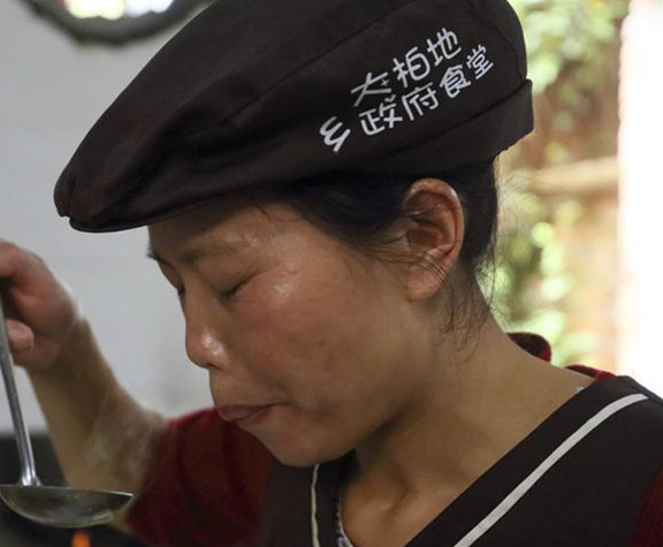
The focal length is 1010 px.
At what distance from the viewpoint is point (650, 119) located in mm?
2248

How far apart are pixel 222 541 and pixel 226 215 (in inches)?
20.8

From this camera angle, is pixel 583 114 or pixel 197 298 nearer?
pixel 197 298

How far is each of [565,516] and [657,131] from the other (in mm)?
1771

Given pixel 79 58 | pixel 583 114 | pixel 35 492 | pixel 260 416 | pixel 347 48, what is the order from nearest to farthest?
pixel 347 48, pixel 260 416, pixel 35 492, pixel 79 58, pixel 583 114

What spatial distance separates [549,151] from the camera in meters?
2.11

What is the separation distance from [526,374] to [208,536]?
0.44m

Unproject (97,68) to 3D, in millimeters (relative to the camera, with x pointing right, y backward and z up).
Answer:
(-401, -1710, 351)

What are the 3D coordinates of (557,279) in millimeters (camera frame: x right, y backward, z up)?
(485, -2176, -12)

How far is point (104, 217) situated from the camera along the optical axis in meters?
0.59

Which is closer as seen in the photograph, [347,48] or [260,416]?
[347,48]

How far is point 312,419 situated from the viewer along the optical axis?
25.9 inches

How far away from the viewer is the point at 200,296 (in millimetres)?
631

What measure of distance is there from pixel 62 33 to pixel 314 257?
1.24 m

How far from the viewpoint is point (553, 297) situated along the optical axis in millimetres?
2162

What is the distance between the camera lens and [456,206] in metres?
0.64

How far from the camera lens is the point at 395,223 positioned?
63 cm

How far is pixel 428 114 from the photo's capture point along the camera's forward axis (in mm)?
585

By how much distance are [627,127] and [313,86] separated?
1835mm

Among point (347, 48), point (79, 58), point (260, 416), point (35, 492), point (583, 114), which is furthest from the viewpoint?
point (583, 114)

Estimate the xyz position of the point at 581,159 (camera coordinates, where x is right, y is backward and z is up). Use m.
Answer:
(0.56, -2.26, 0.25)

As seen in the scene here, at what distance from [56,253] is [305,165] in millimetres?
1163
